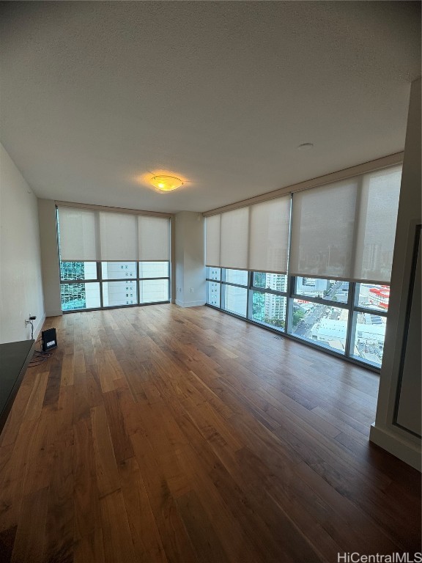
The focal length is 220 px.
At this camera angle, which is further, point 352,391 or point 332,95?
point 352,391

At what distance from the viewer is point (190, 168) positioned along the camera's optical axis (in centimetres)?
312

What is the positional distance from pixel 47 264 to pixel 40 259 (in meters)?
0.21

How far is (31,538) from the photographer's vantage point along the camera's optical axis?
1.18 m

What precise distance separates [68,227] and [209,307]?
4.12 m

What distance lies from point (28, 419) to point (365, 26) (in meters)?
3.69

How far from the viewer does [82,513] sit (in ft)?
4.25

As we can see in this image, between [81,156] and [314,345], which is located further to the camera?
[314,345]

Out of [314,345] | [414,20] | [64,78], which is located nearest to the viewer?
[414,20]

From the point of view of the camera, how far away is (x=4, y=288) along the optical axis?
2.42 meters

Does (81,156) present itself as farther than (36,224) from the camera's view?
No

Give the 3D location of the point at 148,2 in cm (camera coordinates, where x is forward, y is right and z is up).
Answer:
(106, -30, 133)

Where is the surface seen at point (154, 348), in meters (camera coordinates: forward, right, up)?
(3.60, -0.91, -1.09)

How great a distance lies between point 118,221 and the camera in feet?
19.3

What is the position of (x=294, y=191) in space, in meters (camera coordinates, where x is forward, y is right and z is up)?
(3.79, 1.42, 1.53)

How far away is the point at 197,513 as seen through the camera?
131 centimetres

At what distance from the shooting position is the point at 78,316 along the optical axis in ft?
17.6

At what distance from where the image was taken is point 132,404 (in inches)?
89.4

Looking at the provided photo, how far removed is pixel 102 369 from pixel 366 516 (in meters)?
2.87

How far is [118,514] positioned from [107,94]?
281 cm

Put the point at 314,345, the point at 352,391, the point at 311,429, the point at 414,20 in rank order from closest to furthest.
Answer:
the point at 414,20 < the point at 311,429 < the point at 352,391 < the point at 314,345

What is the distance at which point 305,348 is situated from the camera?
3.68 meters

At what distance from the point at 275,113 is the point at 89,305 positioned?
5.82 meters
